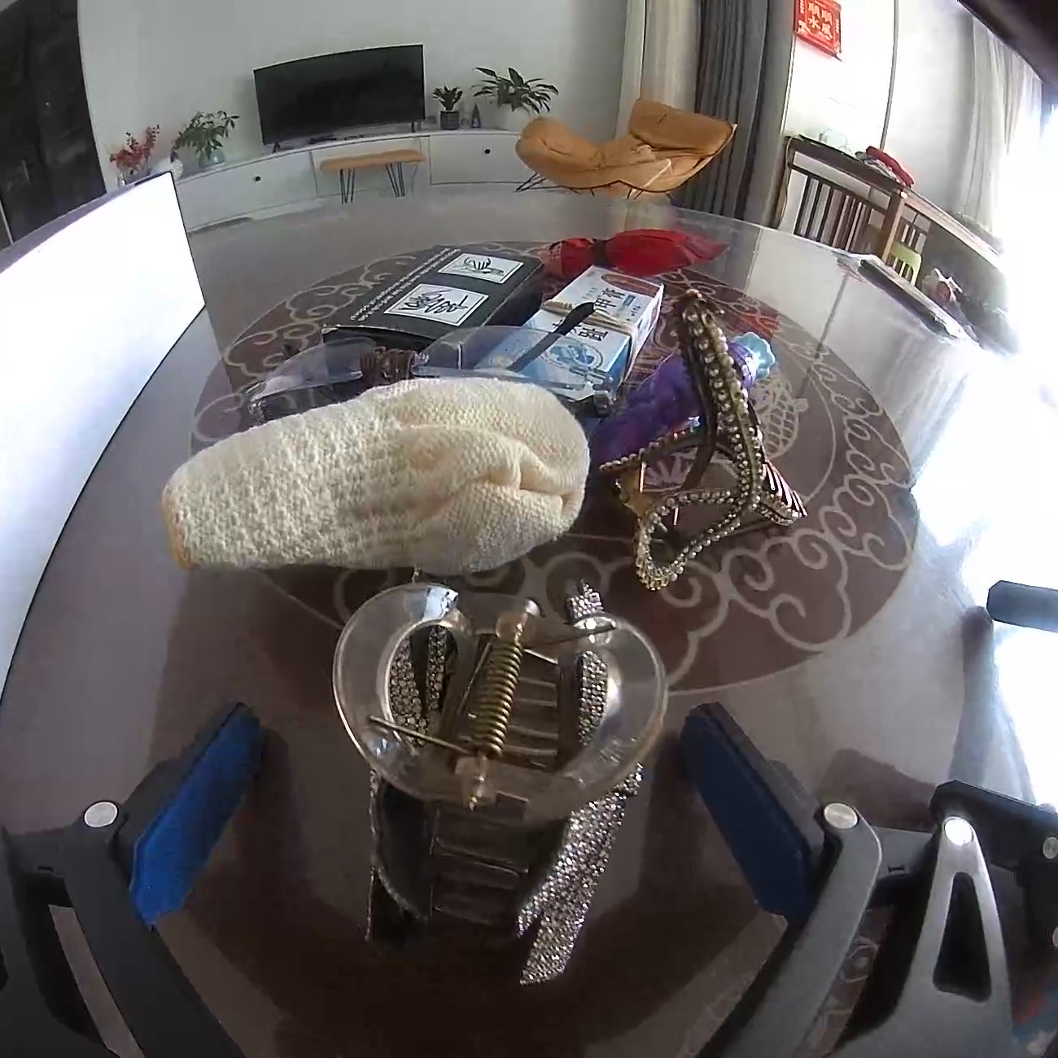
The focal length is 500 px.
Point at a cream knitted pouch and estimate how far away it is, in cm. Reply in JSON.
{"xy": [384, 489], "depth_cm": 9.5}
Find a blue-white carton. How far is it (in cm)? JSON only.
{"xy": [588, 326], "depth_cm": 17.1}
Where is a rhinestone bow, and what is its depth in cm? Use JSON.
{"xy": [498, 733], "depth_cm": 7.1}
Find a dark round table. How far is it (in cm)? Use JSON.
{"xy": [99, 619], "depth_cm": 12.5}
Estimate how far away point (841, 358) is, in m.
0.23
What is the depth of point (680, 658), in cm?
11.8
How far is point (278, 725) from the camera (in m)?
0.11
